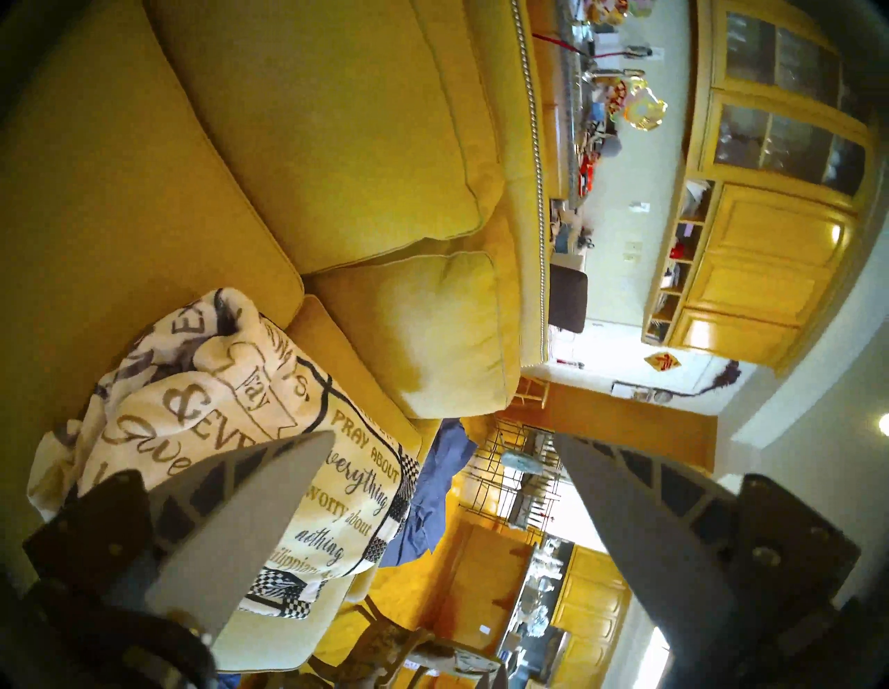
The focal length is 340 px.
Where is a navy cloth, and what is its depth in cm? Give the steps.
Location: (452, 448)
Opposite edges: (404, 563), (464, 429)
Span in the image = sqrt((464 - 404)^2 + (563 - 429)^2) = 147 px
Actual span ≈ 121.7 cm
Distance from the camera = focal length * actual span / span in the image = 340 * 121.7 / 147 = 281.5 cm
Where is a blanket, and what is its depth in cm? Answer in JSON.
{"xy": [214, 379], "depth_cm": 28.2}
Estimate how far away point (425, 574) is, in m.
3.225
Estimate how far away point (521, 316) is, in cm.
94.3
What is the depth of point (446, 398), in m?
0.888
